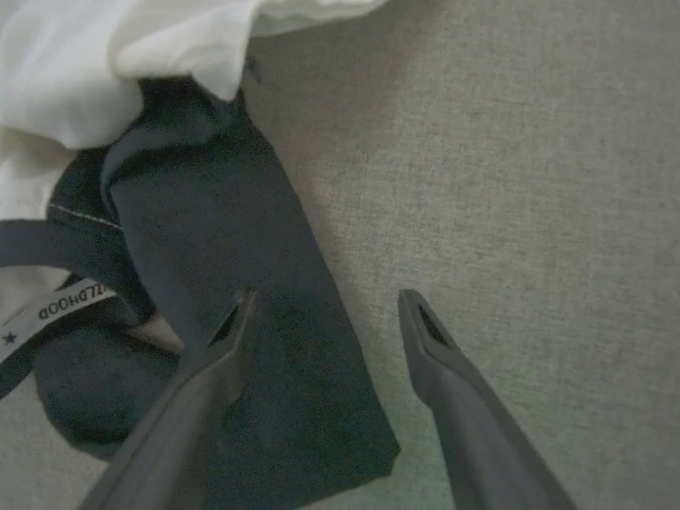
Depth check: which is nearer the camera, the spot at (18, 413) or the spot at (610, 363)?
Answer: the spot at (610, 363)
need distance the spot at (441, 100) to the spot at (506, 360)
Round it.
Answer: 10 centimetres
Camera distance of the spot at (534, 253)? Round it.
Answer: 13 centimetres
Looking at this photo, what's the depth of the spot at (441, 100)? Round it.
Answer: 14 centimetres
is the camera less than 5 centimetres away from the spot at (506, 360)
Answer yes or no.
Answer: no
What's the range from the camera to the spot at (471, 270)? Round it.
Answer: 13 centimetres
